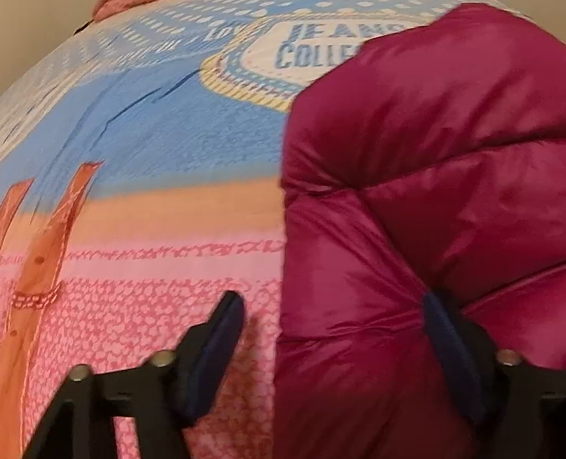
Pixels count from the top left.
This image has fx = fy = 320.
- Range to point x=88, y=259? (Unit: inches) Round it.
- Approximately 7 inches.
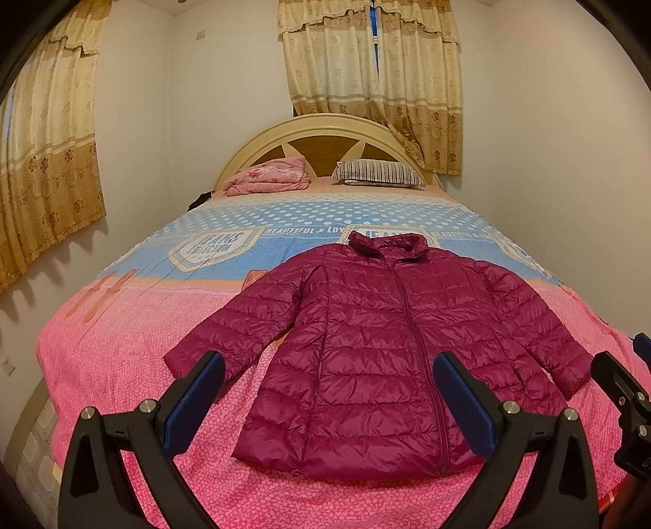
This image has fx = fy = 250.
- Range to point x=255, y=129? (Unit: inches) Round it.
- Approximately 69 inches.
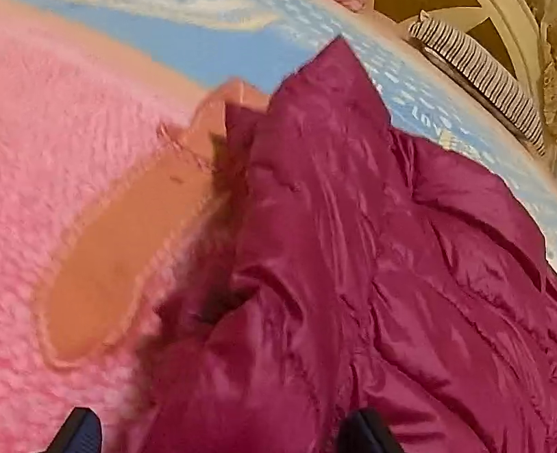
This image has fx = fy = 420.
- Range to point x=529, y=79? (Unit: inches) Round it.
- Approximately 58 inches.
